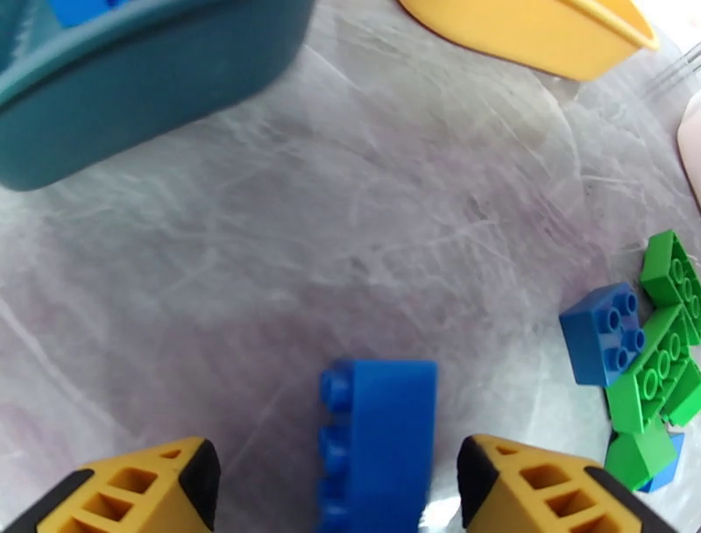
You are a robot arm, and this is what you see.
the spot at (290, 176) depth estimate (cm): 11.6
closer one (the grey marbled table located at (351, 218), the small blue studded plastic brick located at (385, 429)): small blue studded plastic brick
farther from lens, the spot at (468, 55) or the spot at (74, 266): spot at (468, 55)
